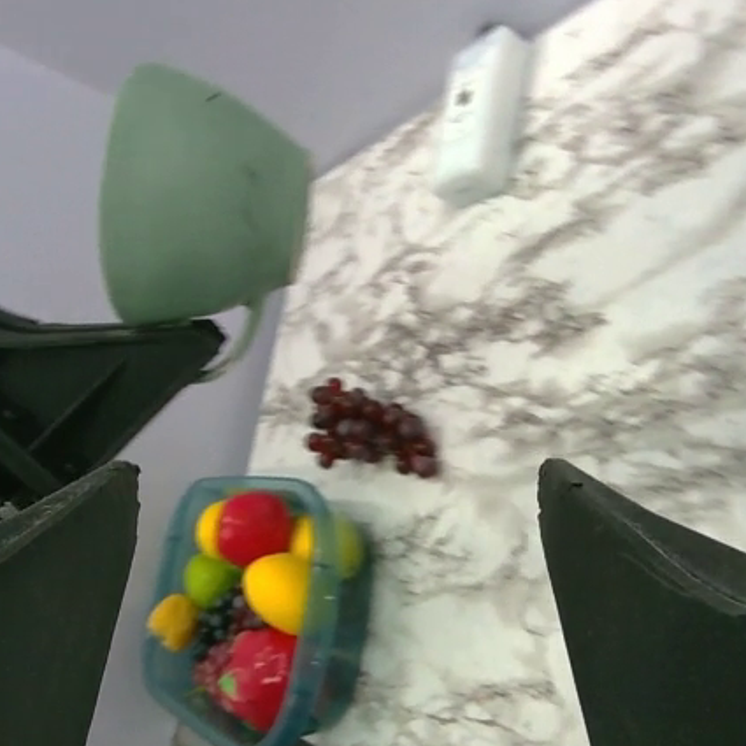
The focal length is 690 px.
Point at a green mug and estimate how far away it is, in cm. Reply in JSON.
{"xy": [206, 185], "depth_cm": 22.7}
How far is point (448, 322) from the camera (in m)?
0.669
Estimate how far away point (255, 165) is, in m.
0.235
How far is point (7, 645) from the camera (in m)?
0.094
